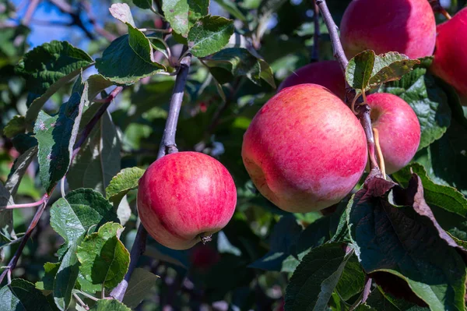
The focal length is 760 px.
Q: Give me the width of the apple at x=305, y=148, please. I need it in cm.
A: 7.5
Q: What's the z-distance of the thin twig at x=163, y=149 from the camera? I need it in cm.
A: 49.6
Q: How far back from the lens is the apple at x=305, y=148? I need it in cm.
A: 44.3
